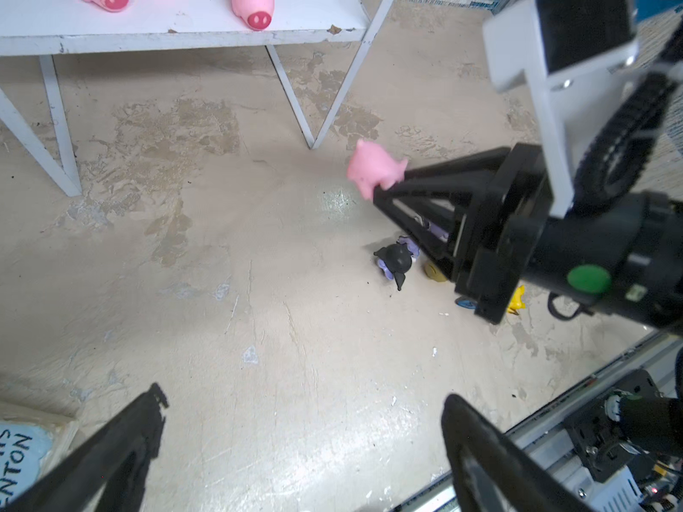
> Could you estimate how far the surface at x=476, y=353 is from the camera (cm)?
40.5 centimetres
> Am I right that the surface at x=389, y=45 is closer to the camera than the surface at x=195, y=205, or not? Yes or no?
no
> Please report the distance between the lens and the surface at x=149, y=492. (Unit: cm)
22.6 centimetres
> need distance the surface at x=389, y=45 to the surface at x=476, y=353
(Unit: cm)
50.8 centimetres
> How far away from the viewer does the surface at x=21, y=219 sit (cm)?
23.5 centimetres
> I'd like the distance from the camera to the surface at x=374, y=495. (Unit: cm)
30.2 centimetres
